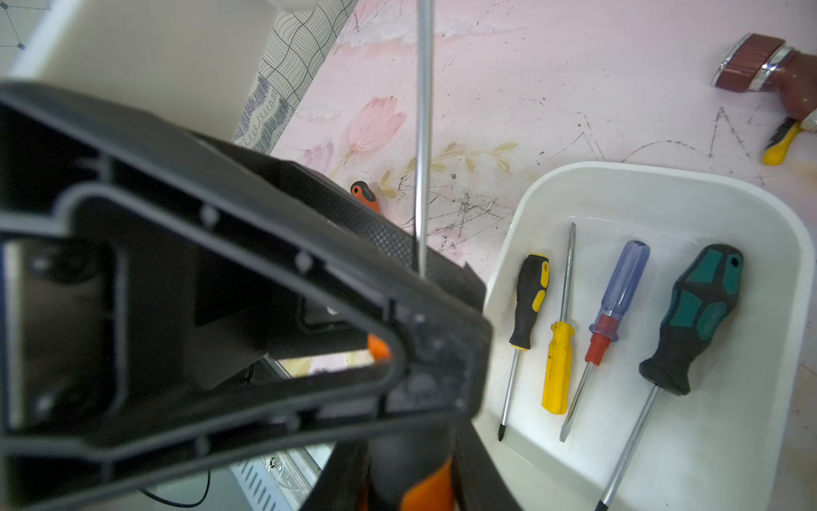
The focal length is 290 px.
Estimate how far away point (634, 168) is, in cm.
22.0
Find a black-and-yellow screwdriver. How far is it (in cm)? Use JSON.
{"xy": [534, 274], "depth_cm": 26.4}
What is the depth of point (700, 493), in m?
0.19
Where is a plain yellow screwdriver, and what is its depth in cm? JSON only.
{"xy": [560, 352], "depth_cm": 24.2}
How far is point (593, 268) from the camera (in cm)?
26.6
